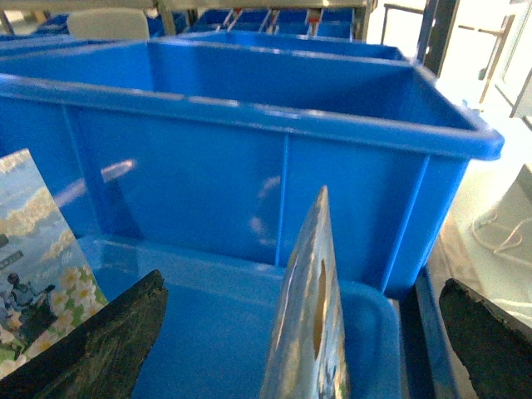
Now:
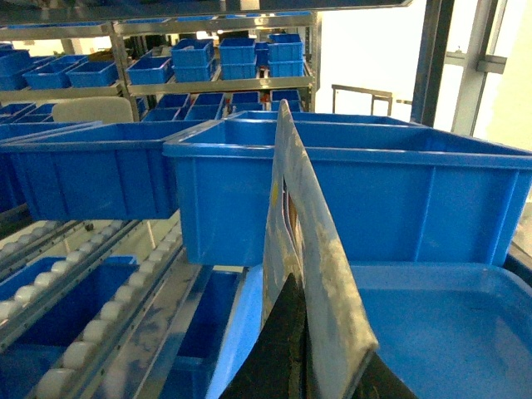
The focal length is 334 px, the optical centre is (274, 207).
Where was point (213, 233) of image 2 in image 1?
hidden
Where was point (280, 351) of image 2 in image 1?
on the gripper
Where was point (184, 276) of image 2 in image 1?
hidden
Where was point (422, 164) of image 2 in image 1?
[239, 128]
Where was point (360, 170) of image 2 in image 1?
[153, 130]
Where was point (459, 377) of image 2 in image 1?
out of view
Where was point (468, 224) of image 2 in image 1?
hidden
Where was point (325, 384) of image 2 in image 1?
on the gripper
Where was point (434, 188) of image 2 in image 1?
[263, 167]
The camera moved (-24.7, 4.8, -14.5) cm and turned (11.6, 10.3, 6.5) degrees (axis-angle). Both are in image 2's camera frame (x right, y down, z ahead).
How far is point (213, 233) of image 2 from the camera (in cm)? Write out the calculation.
Match in image 1: hidden, so can't triangulate
Estimated depth ~ 42.5 cm
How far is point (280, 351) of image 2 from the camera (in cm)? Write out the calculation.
Match in image 1: it moves with the camera, so can't triangulate
Estimated depth ~ 6.7 cm
